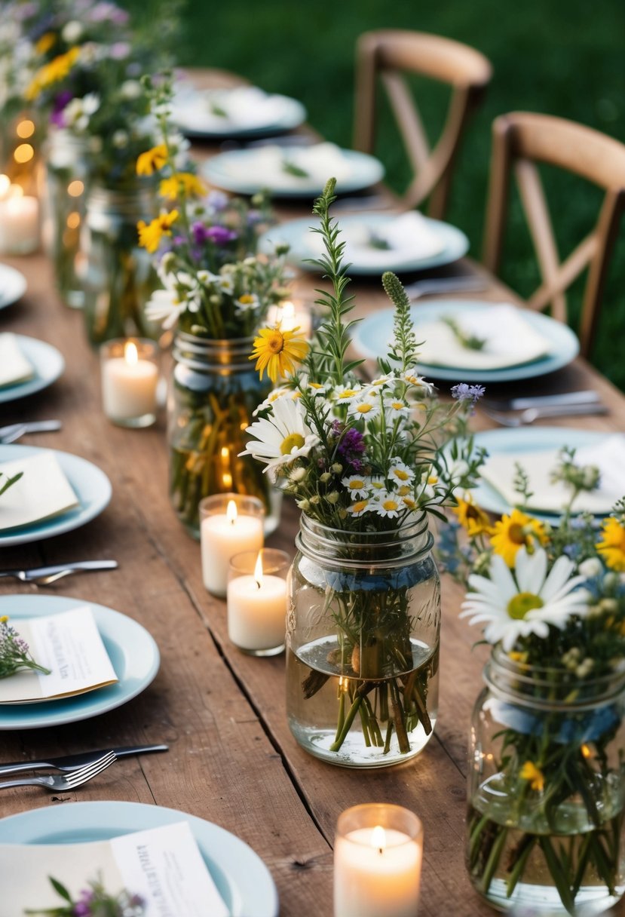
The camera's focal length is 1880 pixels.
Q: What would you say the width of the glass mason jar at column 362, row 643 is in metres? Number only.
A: 0.11
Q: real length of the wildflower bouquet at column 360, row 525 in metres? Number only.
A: 0.42
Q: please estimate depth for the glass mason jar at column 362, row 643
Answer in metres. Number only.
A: 1.35
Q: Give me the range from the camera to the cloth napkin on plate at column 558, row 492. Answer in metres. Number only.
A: 1.74
